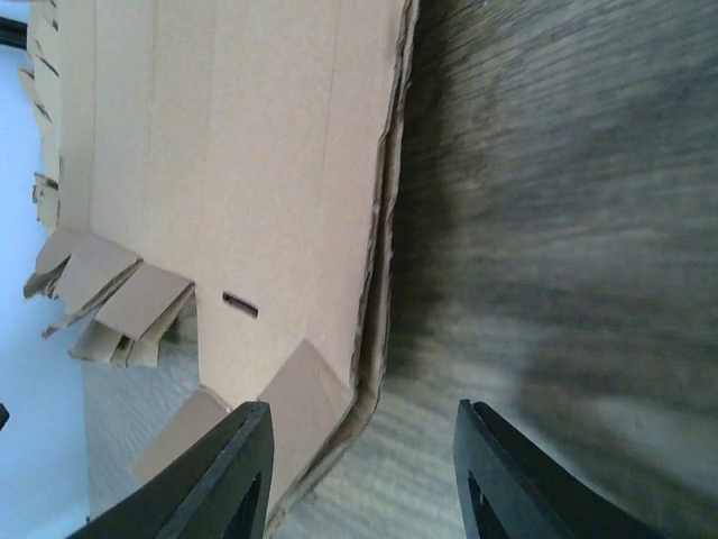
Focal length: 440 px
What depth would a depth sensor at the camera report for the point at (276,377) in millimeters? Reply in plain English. Close to 146 mm.
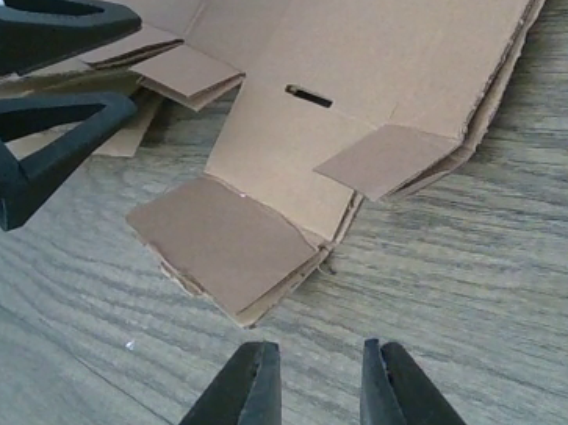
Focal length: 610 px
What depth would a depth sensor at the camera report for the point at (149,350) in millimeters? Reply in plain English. Close to 318 mm.
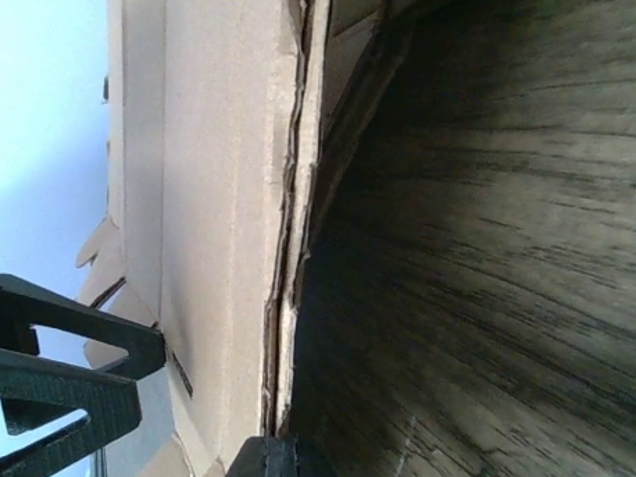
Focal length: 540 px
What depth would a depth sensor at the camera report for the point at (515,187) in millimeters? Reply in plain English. Close to 102 mm.
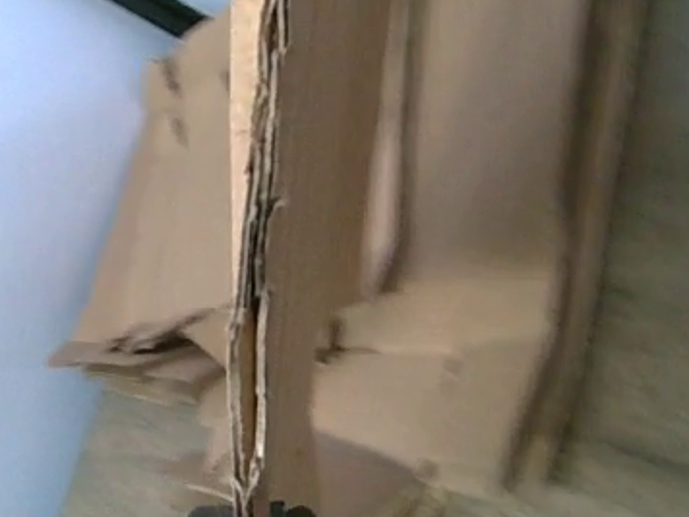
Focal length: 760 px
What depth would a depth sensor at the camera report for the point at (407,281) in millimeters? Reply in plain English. Close to 391 mm.
